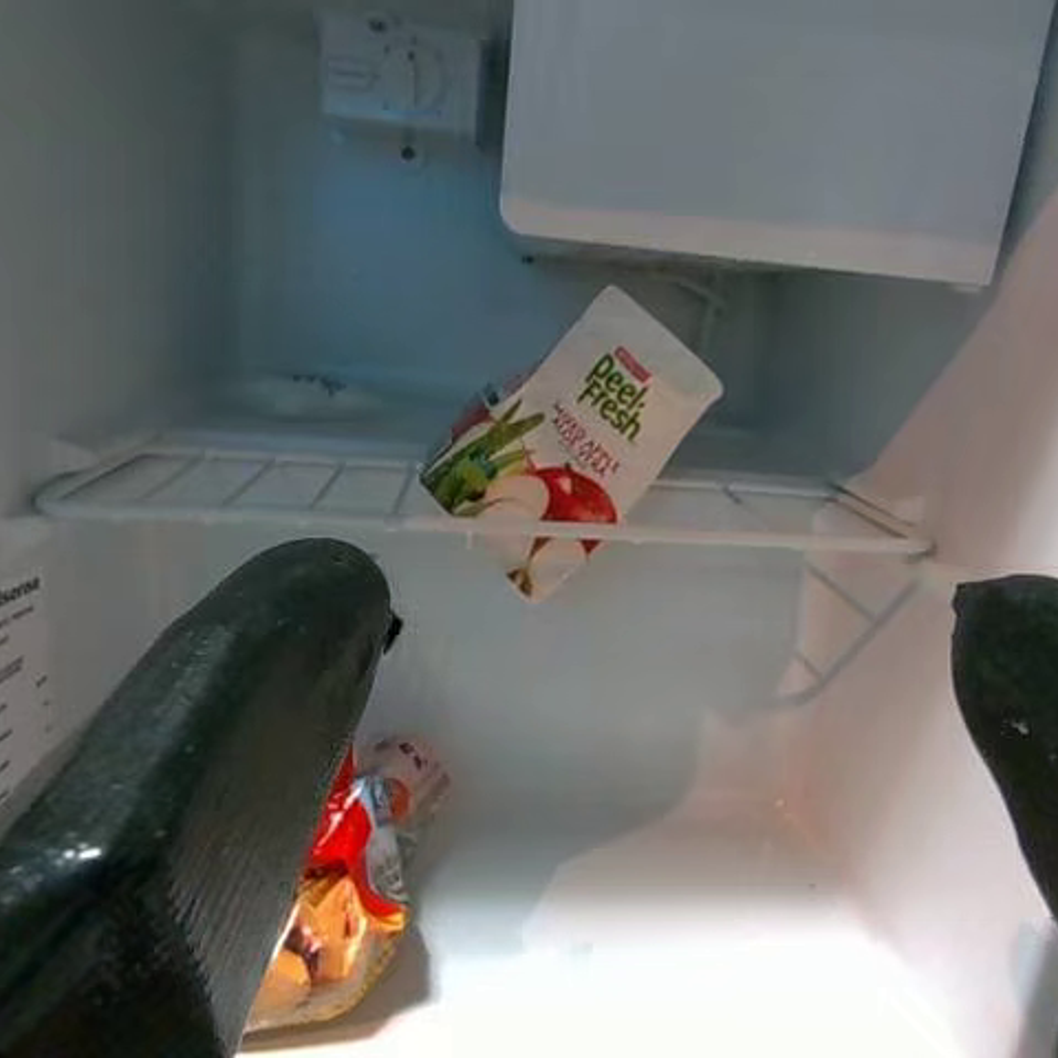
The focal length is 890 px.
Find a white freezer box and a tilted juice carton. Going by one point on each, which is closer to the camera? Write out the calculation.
White freezer box: pixel (772, 122), depth ≈ 29.2 cm
Tilted juice carton: pixel (576, 437), depth ≈ 34.9 cm
Compare the depths: 29.2 < 34.9
Answer: white freezer box
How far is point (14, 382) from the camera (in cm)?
29.8
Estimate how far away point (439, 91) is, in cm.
44.0
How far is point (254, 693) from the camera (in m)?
0.068
